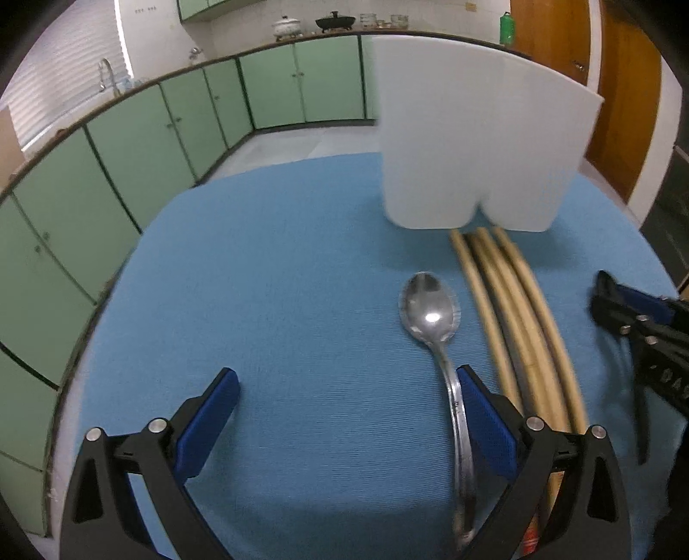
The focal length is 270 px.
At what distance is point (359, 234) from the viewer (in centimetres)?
17.5

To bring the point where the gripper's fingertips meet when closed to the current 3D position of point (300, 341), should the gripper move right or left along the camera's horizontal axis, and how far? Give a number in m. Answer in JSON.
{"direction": "left", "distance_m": 0.022}

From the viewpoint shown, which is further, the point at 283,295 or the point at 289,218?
the point at 289,218

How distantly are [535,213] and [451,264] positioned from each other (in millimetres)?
84

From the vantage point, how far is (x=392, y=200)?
0.531 feet

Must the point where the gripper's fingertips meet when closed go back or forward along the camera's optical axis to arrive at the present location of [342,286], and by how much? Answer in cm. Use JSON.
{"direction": "forward", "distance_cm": 1.9}

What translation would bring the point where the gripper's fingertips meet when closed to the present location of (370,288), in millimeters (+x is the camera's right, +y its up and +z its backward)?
(14, 37, -17)

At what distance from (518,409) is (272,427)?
0.11 meters

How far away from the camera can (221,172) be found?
4.749ft

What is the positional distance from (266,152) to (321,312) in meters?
1.76

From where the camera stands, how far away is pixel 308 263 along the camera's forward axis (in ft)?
0.53

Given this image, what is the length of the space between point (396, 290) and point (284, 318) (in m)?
0.06

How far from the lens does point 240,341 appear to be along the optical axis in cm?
13.4

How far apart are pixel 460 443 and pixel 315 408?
0.07 meters

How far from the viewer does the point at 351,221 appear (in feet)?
0.60

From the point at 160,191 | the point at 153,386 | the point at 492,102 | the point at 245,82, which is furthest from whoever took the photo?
the point at 245,82

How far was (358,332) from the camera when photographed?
0.13 metres

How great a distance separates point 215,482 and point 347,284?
0.420 feet

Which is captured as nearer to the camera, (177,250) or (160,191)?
(177,250)

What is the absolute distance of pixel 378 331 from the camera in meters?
0.13

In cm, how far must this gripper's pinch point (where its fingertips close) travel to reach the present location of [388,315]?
3.3

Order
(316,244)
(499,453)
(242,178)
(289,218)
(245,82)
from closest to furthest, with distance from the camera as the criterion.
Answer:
(499,453), (316,244), (289,218), (242,178), (245,82)

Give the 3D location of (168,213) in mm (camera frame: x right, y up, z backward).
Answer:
(-193, 87, -233)

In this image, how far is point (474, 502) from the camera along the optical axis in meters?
0.07

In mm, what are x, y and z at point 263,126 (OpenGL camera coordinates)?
(-673, 1376, -1802)

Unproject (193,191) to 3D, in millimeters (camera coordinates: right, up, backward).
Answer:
(-175, 117, -253)

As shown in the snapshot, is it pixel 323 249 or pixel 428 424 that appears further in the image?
pixel 323 249
